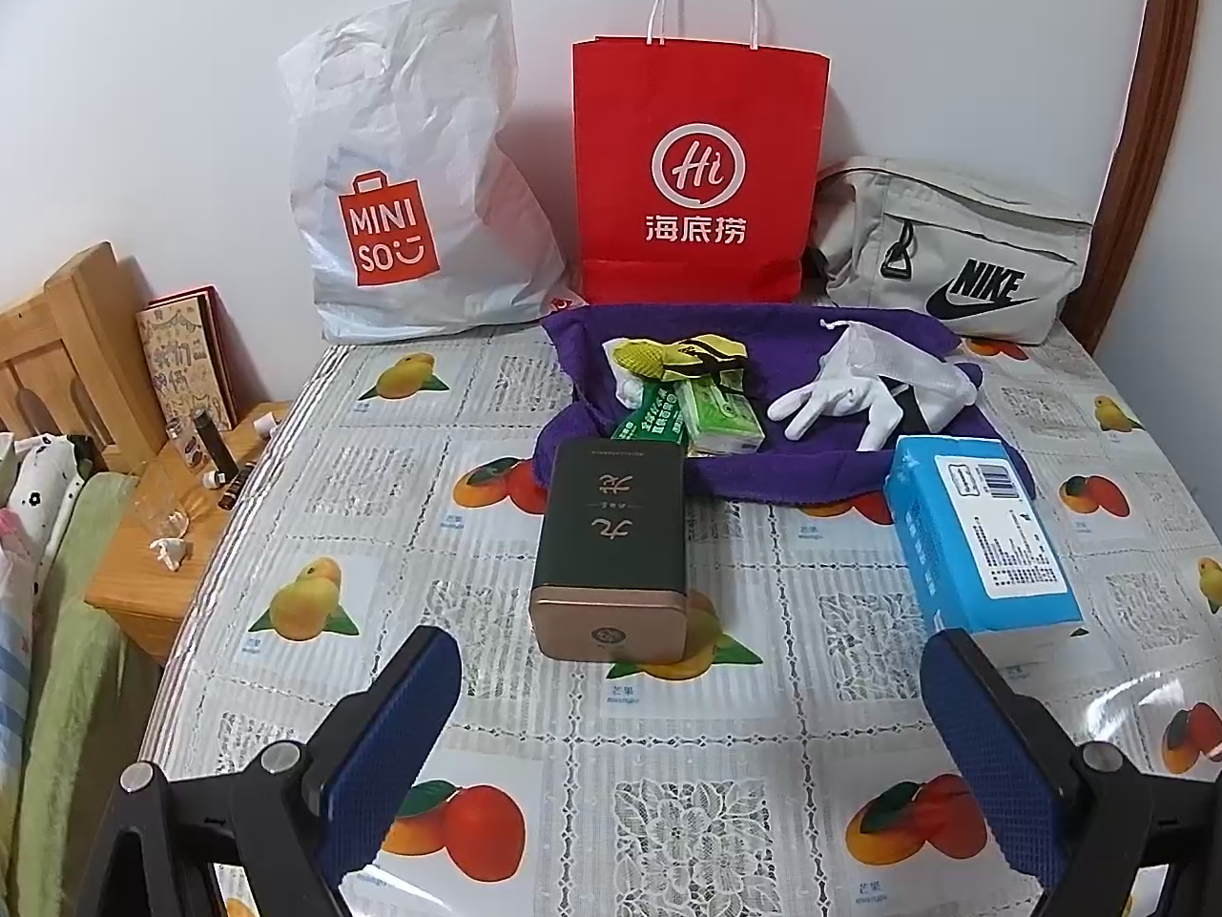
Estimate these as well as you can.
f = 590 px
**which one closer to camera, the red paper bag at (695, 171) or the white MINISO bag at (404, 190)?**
the white MINISO bag

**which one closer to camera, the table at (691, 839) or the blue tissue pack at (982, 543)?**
the table

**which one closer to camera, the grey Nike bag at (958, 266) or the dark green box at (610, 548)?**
the dark green box

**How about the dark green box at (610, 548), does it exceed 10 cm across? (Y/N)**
N

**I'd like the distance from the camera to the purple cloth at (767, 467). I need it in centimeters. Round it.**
39 cm

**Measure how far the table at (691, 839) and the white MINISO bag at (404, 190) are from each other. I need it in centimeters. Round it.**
49 cm

